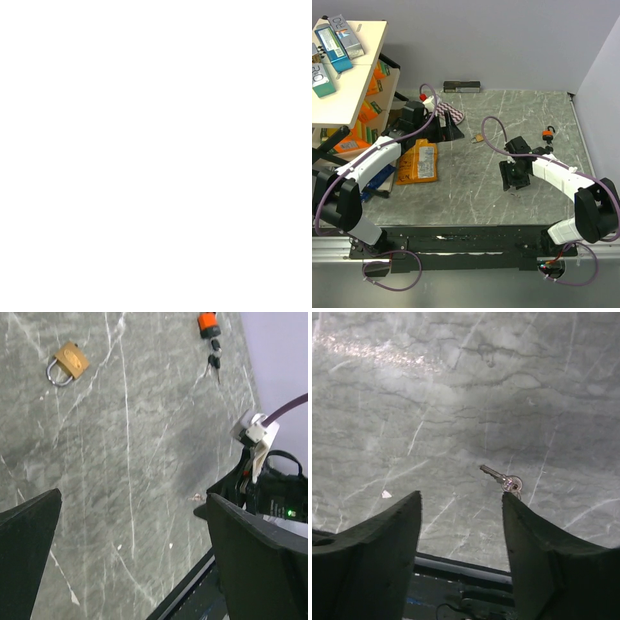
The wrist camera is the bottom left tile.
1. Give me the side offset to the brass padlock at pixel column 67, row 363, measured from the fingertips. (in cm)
Left: 9.0 centimetres
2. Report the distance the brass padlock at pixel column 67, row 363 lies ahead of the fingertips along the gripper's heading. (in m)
0.212 metres
